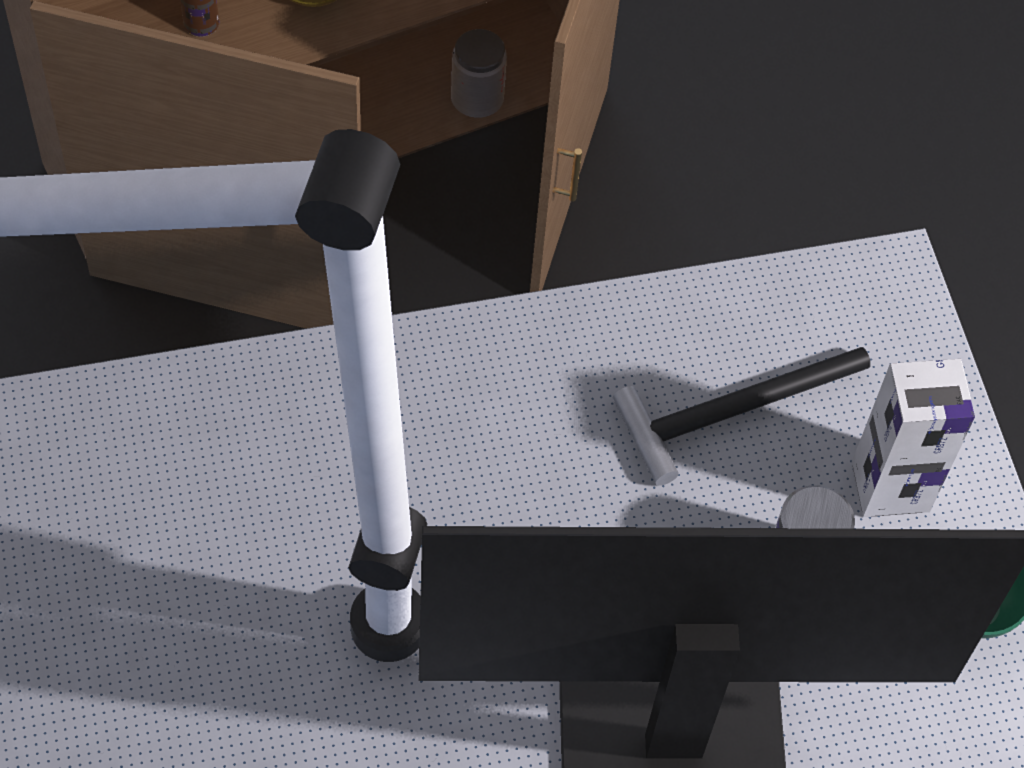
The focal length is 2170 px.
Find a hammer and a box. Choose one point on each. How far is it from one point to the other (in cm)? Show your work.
Hammer: at (723, 408), depth ≈ 230.6 cm
Box: at (912, 437), depth ≈ 212.7 cm
Offset in the image plane ≈ 17.0 cm
Depth offset = 230.6 − 212.7 = 17.9 cm
Straight-line distance = √(offset in the image plane² + depth offset²) = √(17.0² + 17.9²) = 24.7 cm
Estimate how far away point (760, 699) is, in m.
2.158
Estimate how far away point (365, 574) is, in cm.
201.2
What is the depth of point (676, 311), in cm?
239.2
